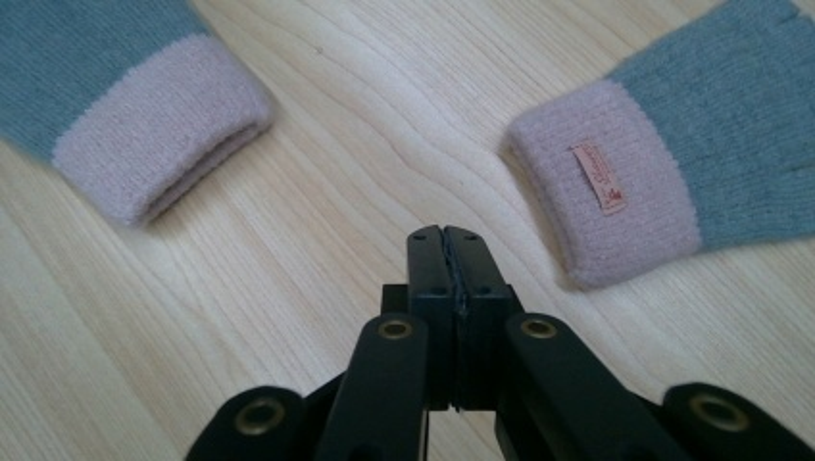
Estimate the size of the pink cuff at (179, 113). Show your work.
Actual span ~ 8.3 cm
Edge pixels: (82, 191), (240, 65)
Span in pixels = sqrt((240 - 82)**2 + (191 - 65)**2) = 202 px
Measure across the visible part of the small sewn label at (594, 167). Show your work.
Actual span ~ 3.1 cm
Edge pixels: (582, 143), (617, 209)
Span in pixels = sqrt((617 - 582)**2 + (209 - 143)**2) = 75 px
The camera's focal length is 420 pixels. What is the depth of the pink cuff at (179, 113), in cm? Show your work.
Depth = focal length * actual span / span in pixels = 420 * 8.3 / 202 = 17.3 cm
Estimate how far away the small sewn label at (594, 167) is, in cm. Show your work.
Depth = focal length * actual span / span in pixels = 420 * 3.1 / 75 = 17.4 cm
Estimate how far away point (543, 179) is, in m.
0.172
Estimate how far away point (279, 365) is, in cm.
16.7
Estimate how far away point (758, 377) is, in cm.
16.7
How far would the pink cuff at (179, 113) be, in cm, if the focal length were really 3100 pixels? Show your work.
Depth = focal length * actual span / span in pixels = 3100 * 8.3 / 202 = 127.4 cm
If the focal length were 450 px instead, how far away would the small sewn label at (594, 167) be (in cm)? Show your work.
Depth = focal length * actual span / span in pixels = 450 * 3.1 / 75 = 18.6 cm
